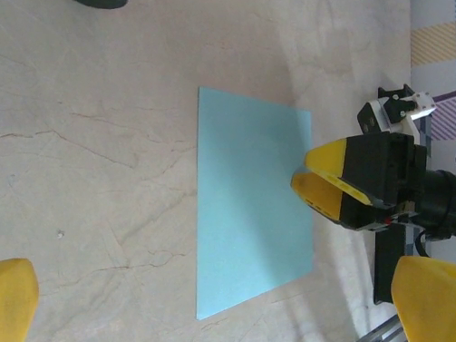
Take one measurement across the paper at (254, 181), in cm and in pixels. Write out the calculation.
True size ≈ 19.0 cm
Opposite edges: (254, 99), (254, 296)
Size in the image = 296 - 99 = 197 px
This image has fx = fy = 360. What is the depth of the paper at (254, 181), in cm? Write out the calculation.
Distance from the camera = focal length · true size / size in the image = 360 · 19.0 / 197 = 34.7 cm
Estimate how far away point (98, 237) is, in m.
0.227
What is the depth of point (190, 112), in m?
0.289
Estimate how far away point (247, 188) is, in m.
0.338
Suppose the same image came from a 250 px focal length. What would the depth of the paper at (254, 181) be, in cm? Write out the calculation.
Distance from the camera = focal length · true size / size in the image = 250 · 19.0 / 197 = 24.1 cm
